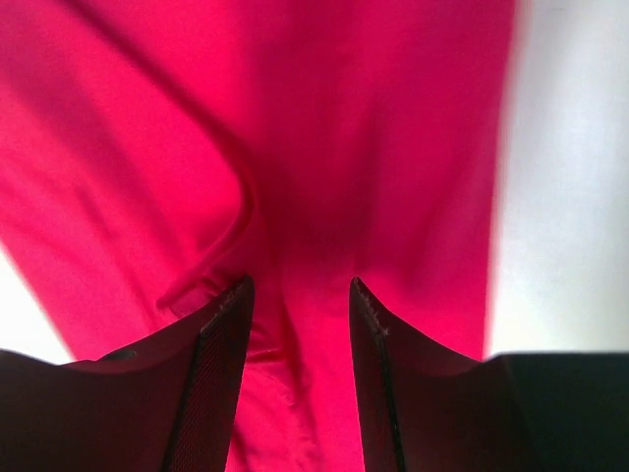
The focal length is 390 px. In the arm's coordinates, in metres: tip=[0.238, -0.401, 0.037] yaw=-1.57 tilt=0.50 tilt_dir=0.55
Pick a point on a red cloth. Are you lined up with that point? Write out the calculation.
Red cloth: pixel (302, 145)
Going straight down, the gripper lands at: (312, 260)
Offset right in the image ≈ -0.003 m
Offset up in the image ≈ 0.049 m
Image right, in the arm's axes = (cos(yaw), sin(yaw)) = (cos(-1.57), sin(-1.57)) = (0.001, -1.000)
Image up, in the arm's axes = (-sin(yaw), cos(yaw)) = (1.000, 0.001)
Move = offset right × image right + offset up × image up = -0.003 × (0.001, -1.000) + 0.049 × (1.000, 0.001) = (0.049, 0.003) m
Goal = tip + move = (0.238, -0.401) + (0.049, 0.003) = (0.287, -0.398) m
Length of the move = √(0.049² + 0.003²) = 0.049 m
Lined up (within 0.02 m)? 0.049 ≥ 0.02, so no
